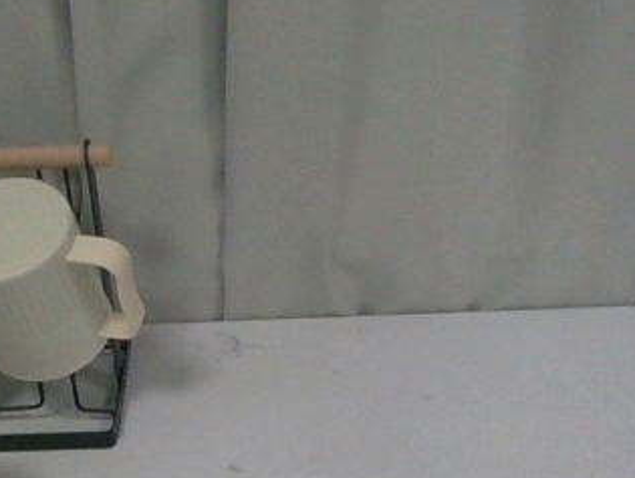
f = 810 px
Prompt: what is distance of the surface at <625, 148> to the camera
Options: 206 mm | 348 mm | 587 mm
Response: 587 mm

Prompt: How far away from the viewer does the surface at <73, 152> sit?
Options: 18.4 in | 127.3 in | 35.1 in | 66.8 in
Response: 18.4 in

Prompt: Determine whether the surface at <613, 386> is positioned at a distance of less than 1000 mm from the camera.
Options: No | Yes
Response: Yes

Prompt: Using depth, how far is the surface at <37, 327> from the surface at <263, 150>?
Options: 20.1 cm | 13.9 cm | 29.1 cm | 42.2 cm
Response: 20.1 cm

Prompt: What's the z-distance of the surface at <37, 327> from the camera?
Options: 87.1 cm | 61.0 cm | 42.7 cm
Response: 42.7 cm

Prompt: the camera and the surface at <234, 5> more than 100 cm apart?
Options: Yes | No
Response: No

